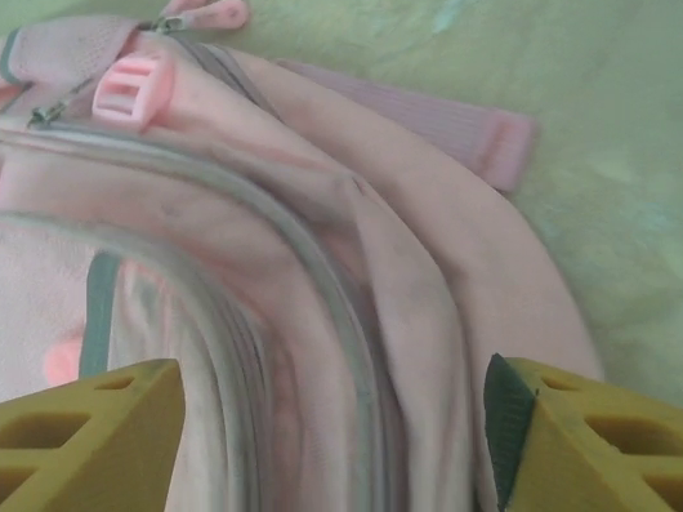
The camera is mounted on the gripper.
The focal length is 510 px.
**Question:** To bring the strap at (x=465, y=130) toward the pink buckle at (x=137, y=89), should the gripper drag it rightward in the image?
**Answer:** no

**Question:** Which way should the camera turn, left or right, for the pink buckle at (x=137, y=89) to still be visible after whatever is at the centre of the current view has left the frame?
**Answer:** left

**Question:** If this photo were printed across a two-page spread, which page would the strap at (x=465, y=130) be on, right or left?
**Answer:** right

